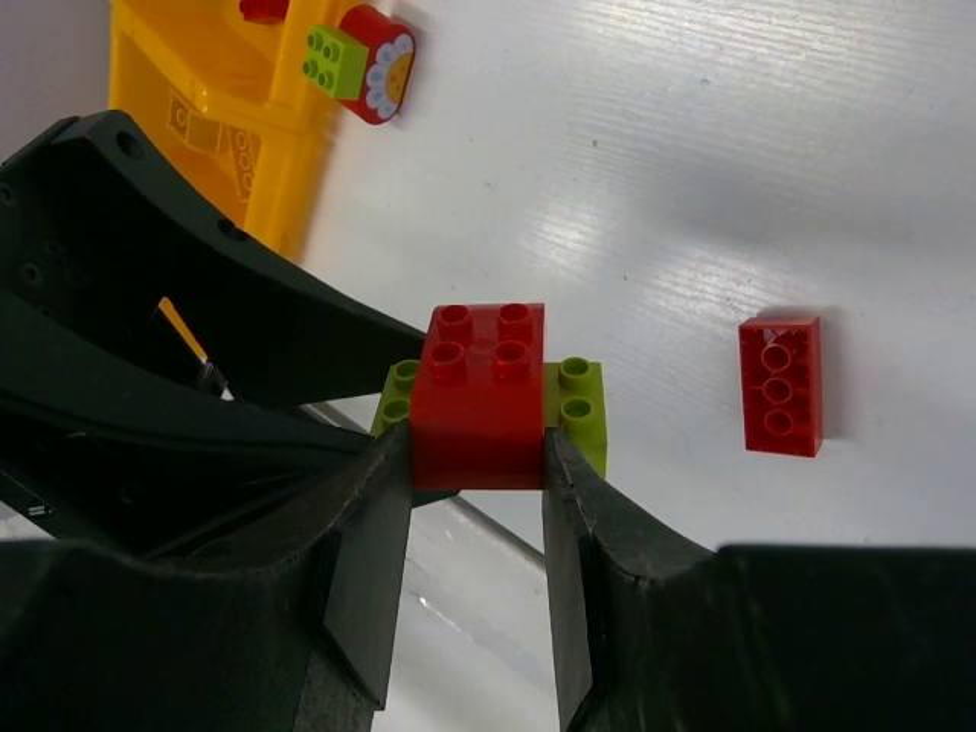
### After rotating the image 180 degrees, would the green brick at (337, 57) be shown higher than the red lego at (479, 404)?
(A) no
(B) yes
(A) no

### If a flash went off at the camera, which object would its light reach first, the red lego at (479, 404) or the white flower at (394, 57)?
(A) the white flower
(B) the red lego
(B) the red lego

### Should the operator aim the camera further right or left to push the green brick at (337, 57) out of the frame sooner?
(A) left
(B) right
(B) right

